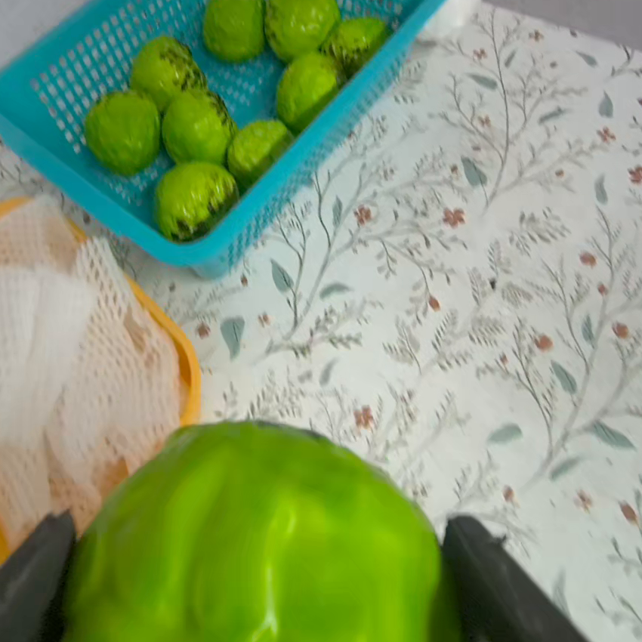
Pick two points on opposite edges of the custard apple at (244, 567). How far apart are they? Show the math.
Physical span ≈ 5.8 cm
Endpoints: (70, 567), (443, 567)
Span in pixels = 443 − 70 = 373 px
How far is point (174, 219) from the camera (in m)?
0.387
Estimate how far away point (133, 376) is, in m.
0.329
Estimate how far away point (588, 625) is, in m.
0.294
